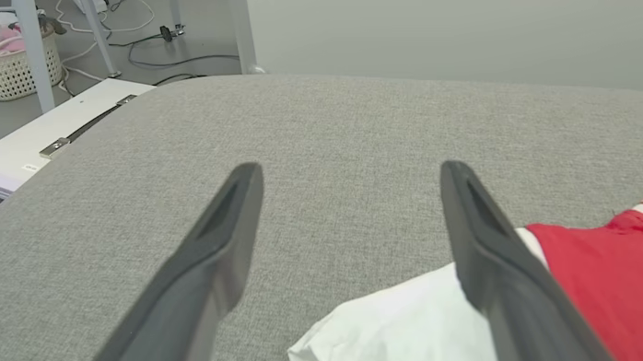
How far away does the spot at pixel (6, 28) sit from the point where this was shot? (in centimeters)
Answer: Its depth is about 124.1 cm.
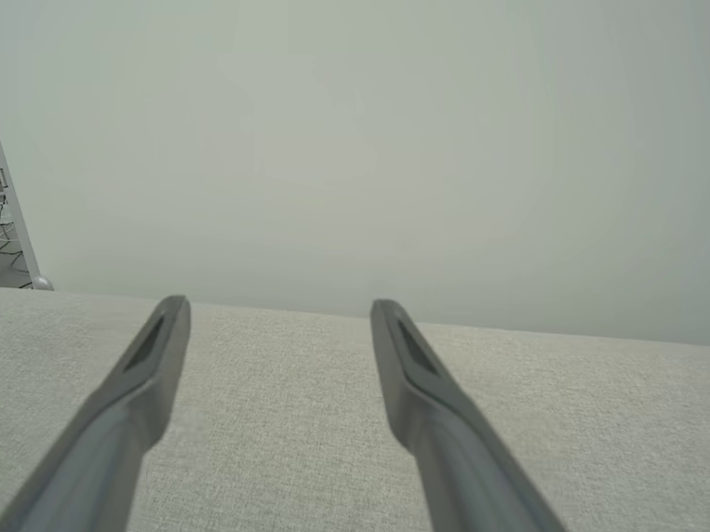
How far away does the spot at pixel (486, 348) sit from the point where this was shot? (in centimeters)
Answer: Its depth is about 43.8 cm.
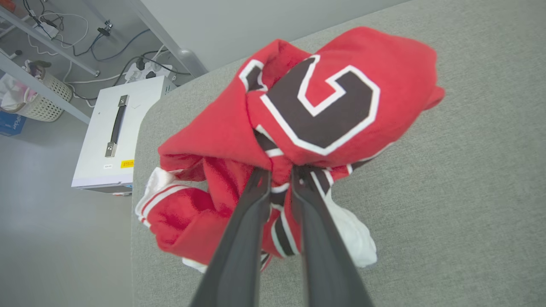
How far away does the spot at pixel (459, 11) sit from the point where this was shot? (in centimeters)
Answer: Its depth is about 26.6 cm.
